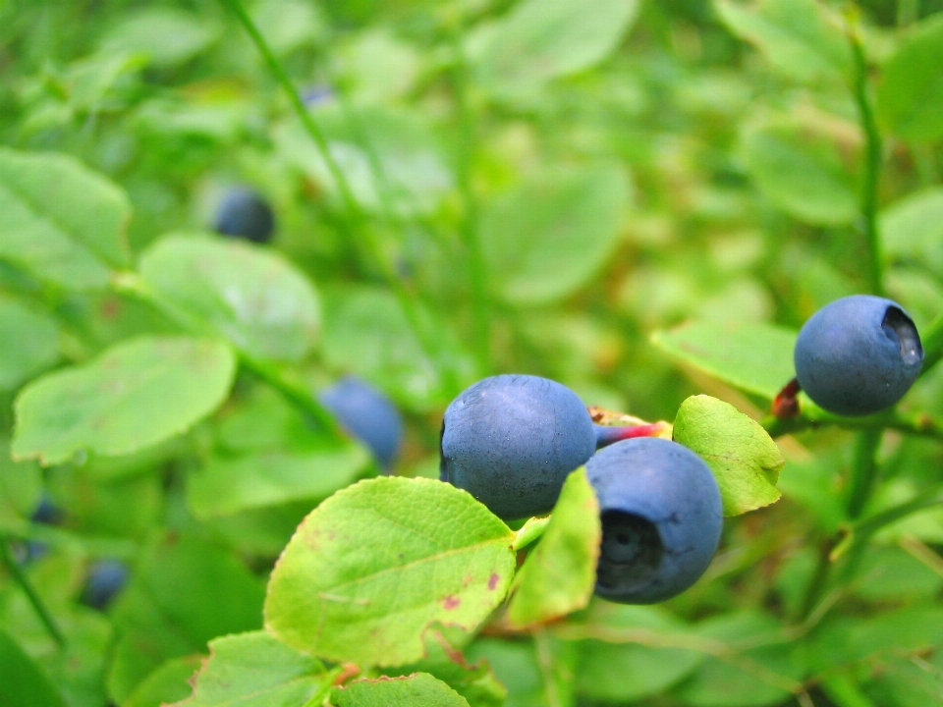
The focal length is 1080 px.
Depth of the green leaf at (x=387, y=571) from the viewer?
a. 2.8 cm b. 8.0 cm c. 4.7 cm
c. 4.7 cm
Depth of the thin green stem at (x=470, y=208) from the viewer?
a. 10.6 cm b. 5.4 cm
a. 10.6 cm
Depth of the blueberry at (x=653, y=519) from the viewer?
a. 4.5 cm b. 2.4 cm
a. 4.5 cm
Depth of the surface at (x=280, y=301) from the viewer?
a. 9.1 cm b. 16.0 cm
a. 9.1 cm
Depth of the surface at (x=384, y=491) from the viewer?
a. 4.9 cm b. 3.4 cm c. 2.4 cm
a. 4.9 cm
